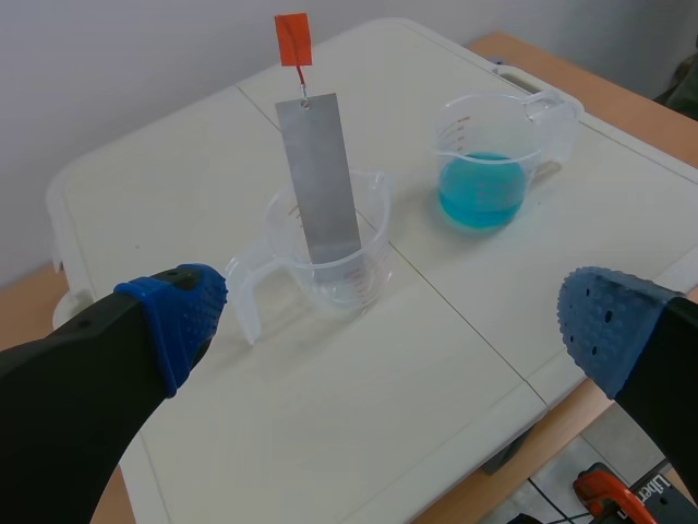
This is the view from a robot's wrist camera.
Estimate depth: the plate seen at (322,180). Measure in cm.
33.3 centimeters
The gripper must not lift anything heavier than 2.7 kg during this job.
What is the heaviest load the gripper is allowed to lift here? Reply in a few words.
2.7 kg at most
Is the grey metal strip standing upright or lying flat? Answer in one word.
Upright
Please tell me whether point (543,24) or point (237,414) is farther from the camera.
point (543,24)
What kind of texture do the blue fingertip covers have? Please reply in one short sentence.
They have a bumpy texture with small holes.
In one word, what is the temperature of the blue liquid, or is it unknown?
Unknown
